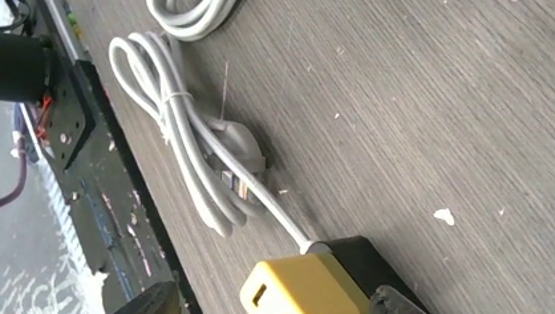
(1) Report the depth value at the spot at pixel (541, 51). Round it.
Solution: The depth is 24 cm.
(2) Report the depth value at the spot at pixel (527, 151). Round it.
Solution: The depth is 24 cm.
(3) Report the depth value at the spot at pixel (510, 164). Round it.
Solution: The depth is 24 cm.
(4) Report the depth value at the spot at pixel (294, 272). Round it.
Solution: The depth is 24 cm.
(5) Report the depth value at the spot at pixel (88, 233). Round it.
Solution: The depth is 51 cm.
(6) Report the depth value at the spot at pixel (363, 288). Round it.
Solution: The depth is 26 cm.
